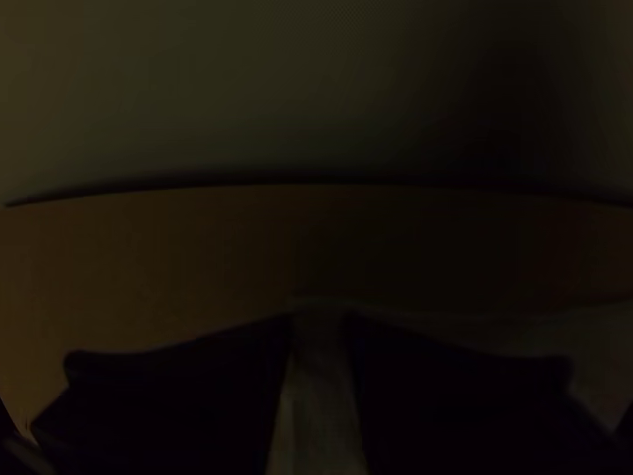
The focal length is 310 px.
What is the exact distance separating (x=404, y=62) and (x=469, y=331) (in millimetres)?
112

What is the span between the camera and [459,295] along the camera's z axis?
0.107 metres

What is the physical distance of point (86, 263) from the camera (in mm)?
136

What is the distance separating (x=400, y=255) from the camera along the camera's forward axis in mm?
115

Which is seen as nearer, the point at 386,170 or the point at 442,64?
the point at 442,64

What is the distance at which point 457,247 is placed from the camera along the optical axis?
115 millimetres

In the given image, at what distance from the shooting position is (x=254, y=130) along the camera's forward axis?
0.144 m

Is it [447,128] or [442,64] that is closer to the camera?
[442,64]

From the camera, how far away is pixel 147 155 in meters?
0.152

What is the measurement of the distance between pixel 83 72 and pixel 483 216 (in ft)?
0.678

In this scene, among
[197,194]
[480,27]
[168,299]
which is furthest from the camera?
[197,194]

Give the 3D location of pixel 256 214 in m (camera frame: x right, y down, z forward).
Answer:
(-0.026, -0.010, 0.128)

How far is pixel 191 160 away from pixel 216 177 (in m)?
0.018

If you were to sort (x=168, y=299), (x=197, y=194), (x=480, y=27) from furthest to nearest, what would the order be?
(x=197, y=194) > (x=168, y=299) > (x=480, y=27)

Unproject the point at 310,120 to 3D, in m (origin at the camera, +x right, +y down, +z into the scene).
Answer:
(-0.003, -0.056, 0.138)

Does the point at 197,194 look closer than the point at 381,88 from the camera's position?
No

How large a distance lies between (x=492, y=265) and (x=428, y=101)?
0.079 meters

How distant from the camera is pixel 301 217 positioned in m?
0.123

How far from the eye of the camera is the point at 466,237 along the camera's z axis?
0.382 feet

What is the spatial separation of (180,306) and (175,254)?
1.03 inches

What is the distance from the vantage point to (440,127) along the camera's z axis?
0.137 meters

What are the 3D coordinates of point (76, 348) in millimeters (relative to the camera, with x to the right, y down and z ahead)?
(-127, 58, 115)

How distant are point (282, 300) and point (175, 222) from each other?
0.244 ft
